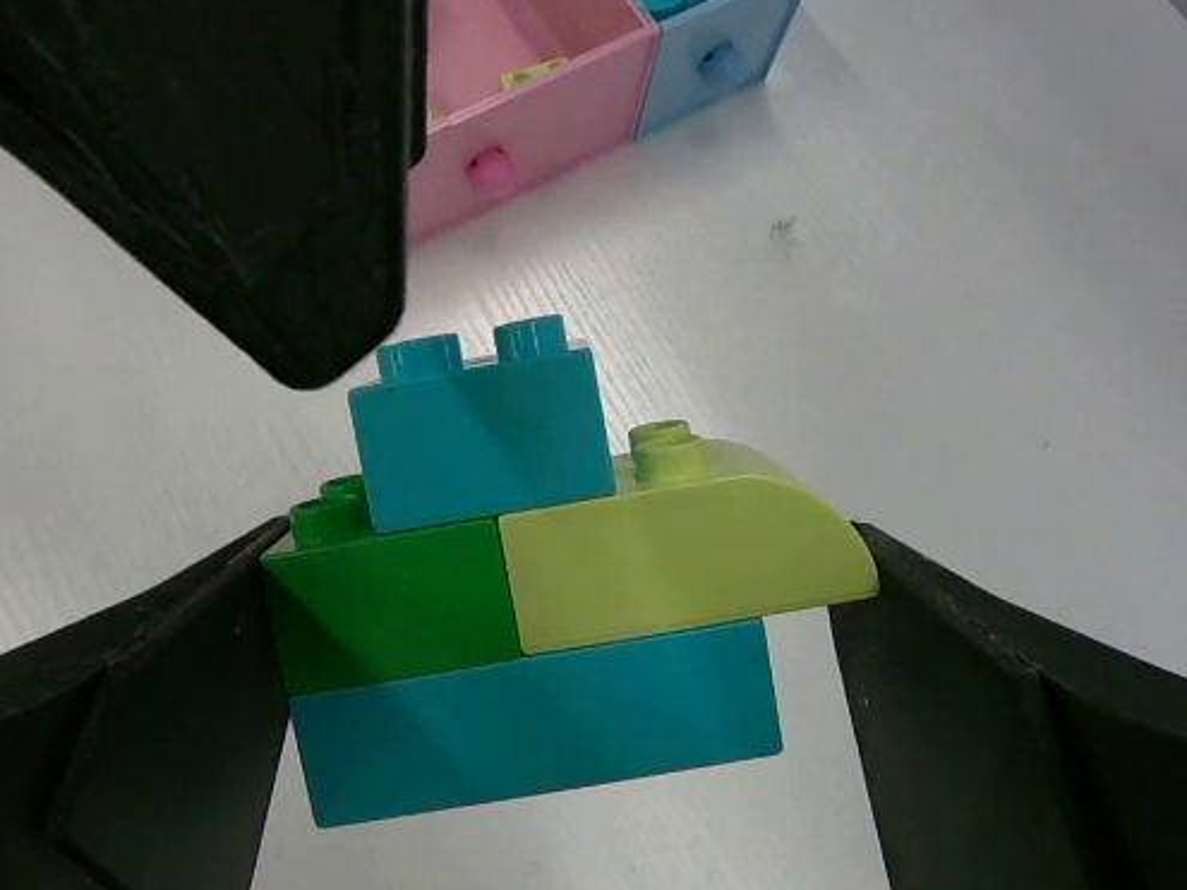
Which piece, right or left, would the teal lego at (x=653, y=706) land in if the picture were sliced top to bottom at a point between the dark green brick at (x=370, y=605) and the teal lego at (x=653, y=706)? right
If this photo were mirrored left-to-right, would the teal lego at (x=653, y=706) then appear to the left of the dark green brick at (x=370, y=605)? yes
